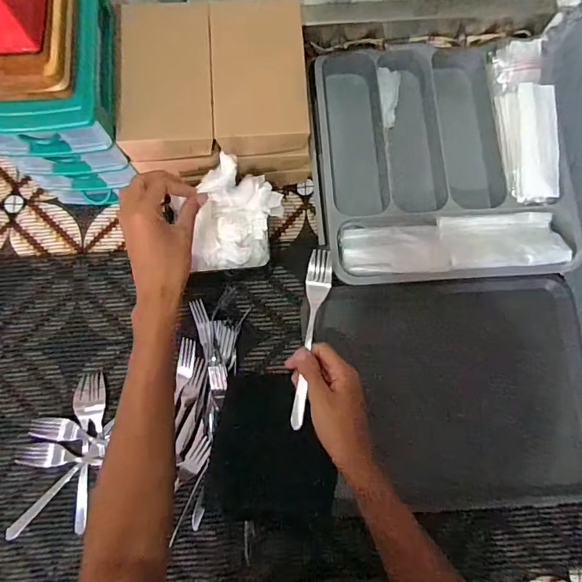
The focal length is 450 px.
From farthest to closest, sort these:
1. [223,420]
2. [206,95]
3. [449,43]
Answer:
[449,43] > [223,420] > [206,95]

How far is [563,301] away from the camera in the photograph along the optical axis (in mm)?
605

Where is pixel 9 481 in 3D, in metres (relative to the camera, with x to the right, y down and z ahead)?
(-0.351, 0.237, 0.554)

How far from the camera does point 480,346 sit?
61.4 centimetres

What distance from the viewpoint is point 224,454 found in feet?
1.85

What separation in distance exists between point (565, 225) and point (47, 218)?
709mm

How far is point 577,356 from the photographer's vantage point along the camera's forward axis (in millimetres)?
595

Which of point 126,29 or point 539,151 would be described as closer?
point 126,29

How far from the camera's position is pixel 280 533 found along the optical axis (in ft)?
1.80

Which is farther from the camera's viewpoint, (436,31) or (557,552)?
(436,31)

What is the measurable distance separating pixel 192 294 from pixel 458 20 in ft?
1.74

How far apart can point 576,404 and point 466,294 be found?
19.3cm

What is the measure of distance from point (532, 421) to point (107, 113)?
640mm

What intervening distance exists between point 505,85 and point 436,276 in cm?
27.2

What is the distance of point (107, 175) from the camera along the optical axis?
564 mm

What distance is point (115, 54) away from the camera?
511mm

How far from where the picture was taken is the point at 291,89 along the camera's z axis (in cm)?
52.2

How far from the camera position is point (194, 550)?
0.54 m

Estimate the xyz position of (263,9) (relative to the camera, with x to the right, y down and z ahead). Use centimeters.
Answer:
(-3.3, -33.6, 53.2)

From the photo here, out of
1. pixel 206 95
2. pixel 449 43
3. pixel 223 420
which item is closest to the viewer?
pixel 206 95

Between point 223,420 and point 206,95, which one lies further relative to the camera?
point 223,420

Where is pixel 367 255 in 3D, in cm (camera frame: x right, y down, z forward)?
(10.1, -4.7, 60.1)

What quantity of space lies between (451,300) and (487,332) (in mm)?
65
